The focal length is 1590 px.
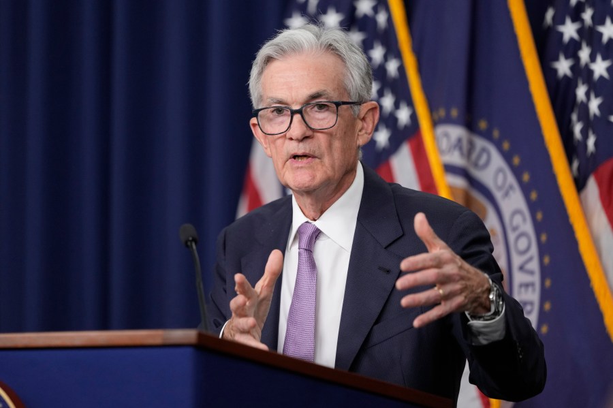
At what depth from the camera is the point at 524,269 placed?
19.7ft

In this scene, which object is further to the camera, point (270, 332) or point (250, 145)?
point (250, 145)

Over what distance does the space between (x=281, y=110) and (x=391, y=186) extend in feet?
1.59

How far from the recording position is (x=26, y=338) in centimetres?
231

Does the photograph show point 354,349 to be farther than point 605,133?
No

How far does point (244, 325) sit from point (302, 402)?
0.58 m

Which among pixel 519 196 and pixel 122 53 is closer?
pixel 519 196

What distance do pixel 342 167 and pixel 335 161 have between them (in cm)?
4

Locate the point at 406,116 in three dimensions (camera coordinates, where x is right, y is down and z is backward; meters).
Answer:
(0.41, -0.35, -6.45)

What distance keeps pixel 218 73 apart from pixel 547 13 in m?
1.52

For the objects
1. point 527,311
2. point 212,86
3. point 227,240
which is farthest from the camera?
point 212,86

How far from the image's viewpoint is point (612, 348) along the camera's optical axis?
18.0ft

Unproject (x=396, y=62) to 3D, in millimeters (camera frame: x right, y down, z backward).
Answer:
(368, -578, -6492)

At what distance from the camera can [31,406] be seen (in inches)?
91.5

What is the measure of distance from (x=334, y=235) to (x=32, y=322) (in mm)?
3295

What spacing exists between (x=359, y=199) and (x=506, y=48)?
2.19m

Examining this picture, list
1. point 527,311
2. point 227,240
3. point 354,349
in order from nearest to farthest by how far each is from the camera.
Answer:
point 354,349
point 227,240
point 527,311

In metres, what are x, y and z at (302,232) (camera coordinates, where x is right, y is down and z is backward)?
(-0.01, 0.07, -4.10)

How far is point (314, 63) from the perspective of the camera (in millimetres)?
4090

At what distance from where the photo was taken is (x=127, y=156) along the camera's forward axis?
7.17 metres

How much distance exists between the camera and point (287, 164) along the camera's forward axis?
405 cm

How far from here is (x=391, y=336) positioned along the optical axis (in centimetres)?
363

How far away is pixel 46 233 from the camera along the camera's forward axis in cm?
718
